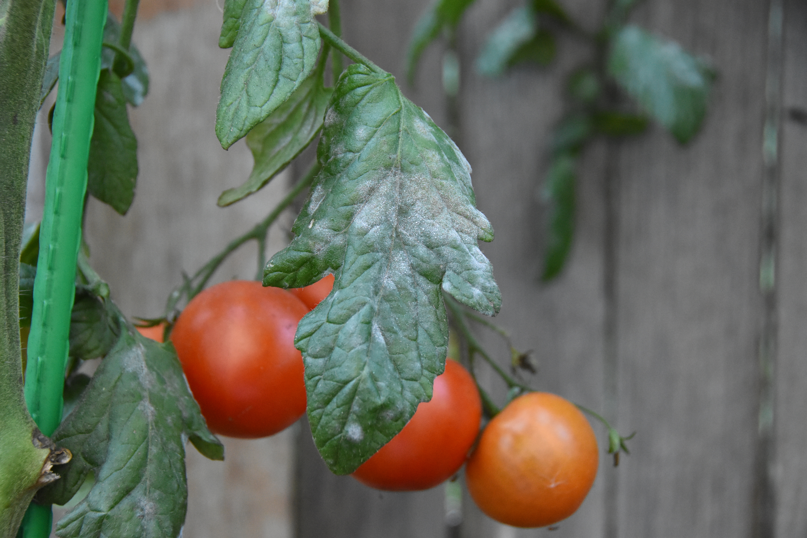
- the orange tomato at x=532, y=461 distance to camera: 19.1cm
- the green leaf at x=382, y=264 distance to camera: 15.0cm
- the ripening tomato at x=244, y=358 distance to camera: 18.2cm
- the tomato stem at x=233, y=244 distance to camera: 20.5cm
